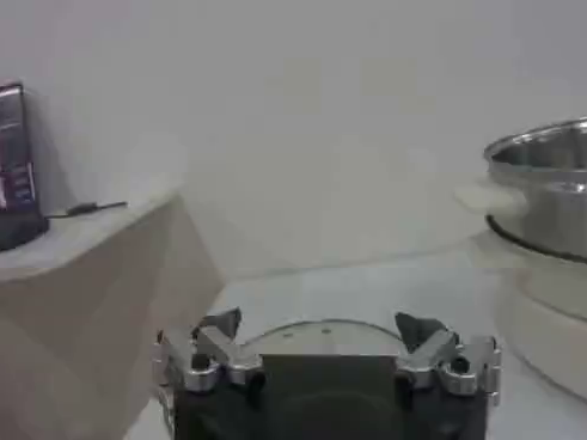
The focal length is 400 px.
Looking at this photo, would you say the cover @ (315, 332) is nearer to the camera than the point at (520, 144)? nope
